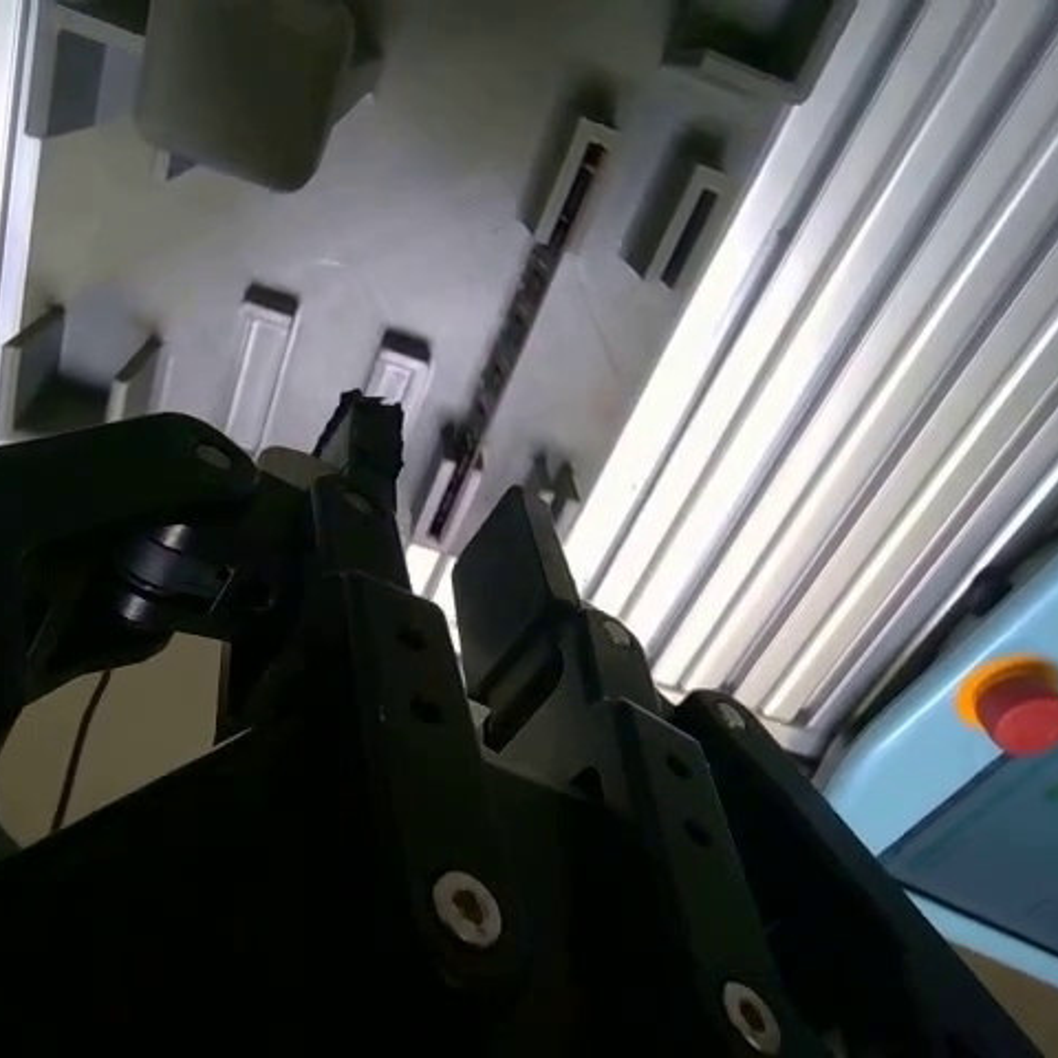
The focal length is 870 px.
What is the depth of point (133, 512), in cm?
8.9
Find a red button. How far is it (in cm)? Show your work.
Position in the image: (1023, 715)
Opposite edges: (996, 743), (1051, 688)
Apparent size = sqrt((1051 - 996)^2 + (743 - 688)^2) = 78 px
True size ≈ 2.7 cm
Depth = focal length * true size / apparent size = 870 * 2.7 / 78 = 30.1 cm
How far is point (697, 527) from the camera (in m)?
0.338
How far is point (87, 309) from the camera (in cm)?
29.0
